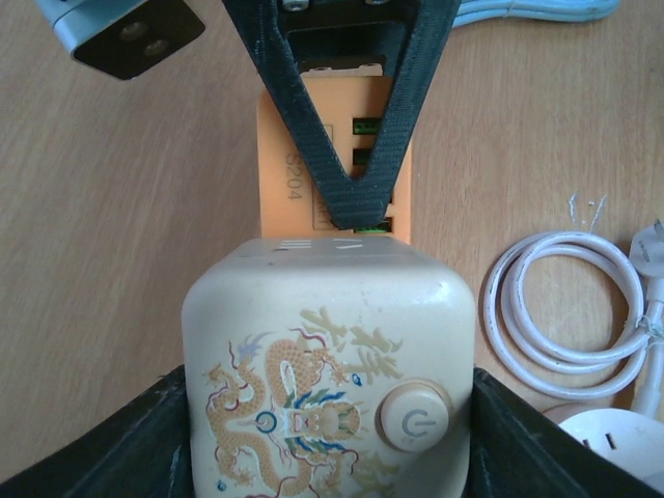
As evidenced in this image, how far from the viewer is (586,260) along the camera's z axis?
27.1cm

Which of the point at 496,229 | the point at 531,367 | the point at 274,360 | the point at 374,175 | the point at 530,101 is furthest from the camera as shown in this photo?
the point at 530,101

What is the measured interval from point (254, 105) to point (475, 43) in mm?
188

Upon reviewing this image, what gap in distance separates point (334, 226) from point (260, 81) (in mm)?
247

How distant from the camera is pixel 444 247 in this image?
0.920 ft

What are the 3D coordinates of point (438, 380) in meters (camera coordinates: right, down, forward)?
(0.020, 0.025, 0.076)

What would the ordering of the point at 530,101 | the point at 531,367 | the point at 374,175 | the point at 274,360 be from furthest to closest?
the point at 530,101 → the point at 531,367 → the point at 374,175 → the point at 274,360

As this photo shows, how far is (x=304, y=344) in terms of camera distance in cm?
7.3

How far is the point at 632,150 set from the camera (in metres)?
0.294

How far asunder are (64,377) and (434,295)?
28.9 centimetres

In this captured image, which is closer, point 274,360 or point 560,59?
point 274,360

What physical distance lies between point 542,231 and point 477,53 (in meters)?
0.156

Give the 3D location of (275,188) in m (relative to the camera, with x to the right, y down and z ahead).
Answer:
(-0.017, -0.018, 0.129)

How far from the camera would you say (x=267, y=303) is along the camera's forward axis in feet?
0.236

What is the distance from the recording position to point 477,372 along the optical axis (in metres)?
0.084

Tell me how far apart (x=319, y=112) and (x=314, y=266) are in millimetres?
65

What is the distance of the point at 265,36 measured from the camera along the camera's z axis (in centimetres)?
11.1

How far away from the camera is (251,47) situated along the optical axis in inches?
4.42

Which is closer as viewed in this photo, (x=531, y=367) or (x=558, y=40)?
(x=531, y=367)

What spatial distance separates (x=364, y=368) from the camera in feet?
0.242

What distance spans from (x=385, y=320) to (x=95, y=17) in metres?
0.130

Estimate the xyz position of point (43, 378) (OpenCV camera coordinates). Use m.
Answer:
(-0.193, 0.089, 0.271)

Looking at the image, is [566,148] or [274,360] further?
[566,148]
